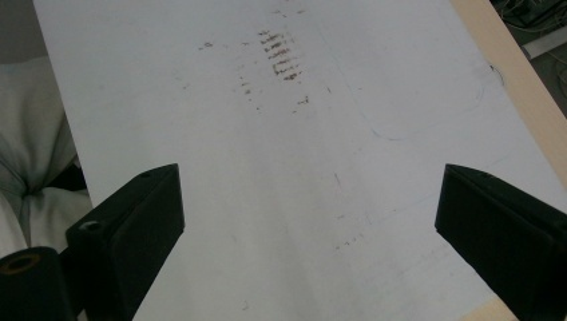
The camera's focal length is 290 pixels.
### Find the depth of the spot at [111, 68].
12.3 in

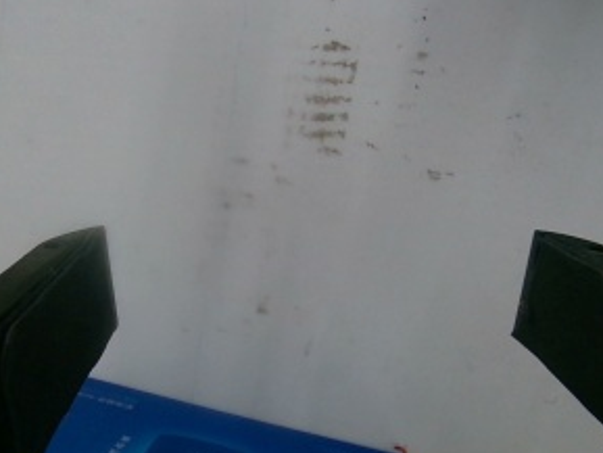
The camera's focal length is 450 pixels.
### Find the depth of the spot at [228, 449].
10.9 in

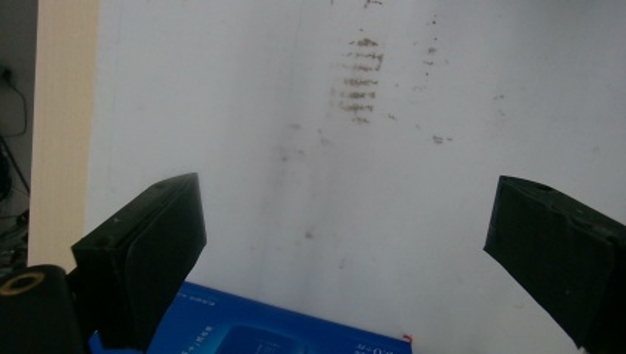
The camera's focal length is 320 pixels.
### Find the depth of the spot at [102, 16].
12.3 in

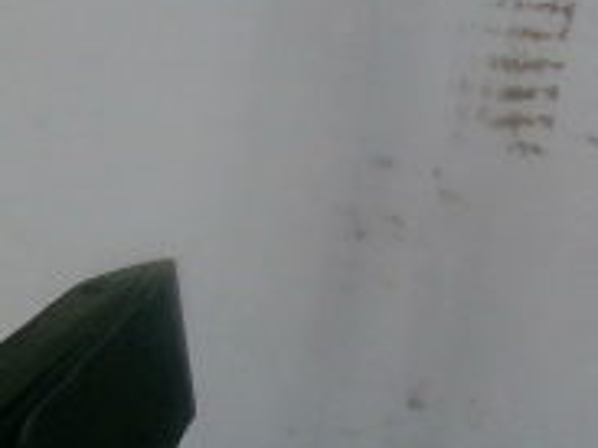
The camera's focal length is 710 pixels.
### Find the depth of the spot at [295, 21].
12.0 in

